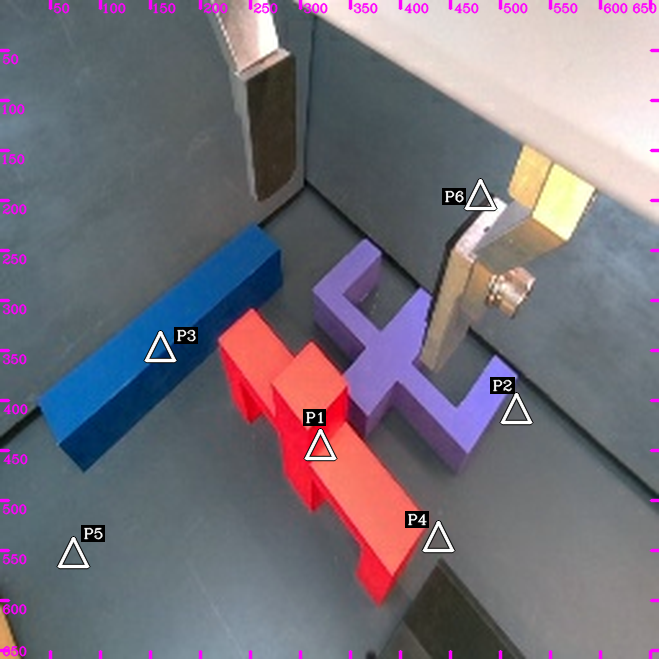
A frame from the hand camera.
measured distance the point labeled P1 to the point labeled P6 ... 7 inches
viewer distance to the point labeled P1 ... 9 inches
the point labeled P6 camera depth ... 12 inches
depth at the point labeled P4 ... 11 inches
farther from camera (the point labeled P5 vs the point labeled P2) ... The point labeled P2
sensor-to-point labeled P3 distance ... 12 inches
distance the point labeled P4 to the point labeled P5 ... 10 inches
